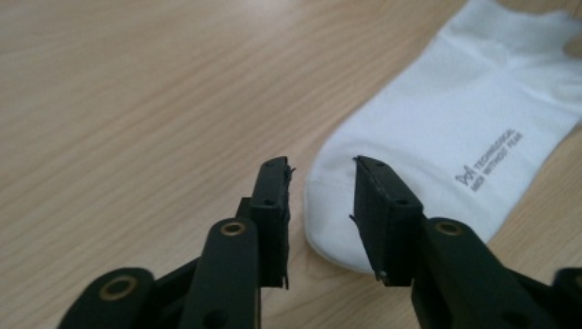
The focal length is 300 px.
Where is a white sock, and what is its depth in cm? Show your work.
Position in the image: (467, 121)
Endpoints: (394, 81), (515, 202)
Span in the image = √((515 − 394)² + (202 − 81)²) = 171 px
Physical span ≈ 8.8 cm
Depth = focal length × physical span ÷ span in the image = 300 × 8.8 ÷ 171 = 15.4 cm
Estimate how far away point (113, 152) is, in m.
0.16
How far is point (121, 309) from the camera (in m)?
0.05
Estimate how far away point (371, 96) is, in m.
0.17
